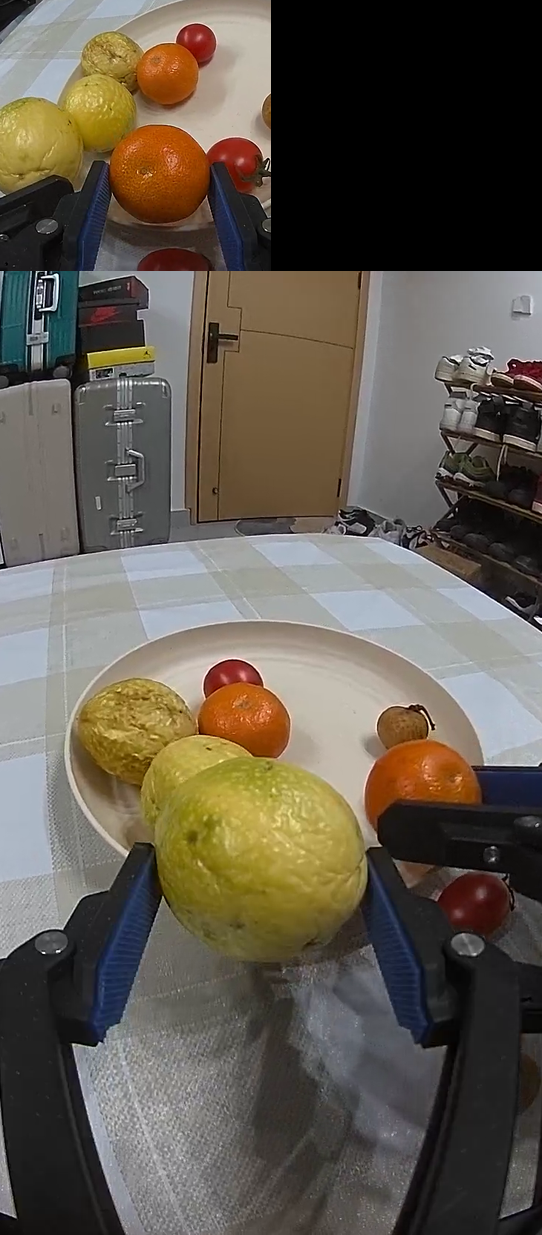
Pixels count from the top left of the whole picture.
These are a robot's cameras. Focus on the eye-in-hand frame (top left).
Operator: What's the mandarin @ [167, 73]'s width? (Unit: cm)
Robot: I'd put it at 4.0 cm.
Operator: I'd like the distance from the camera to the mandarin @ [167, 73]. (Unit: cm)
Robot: Roughly 18.1 cm from the viewpoint.
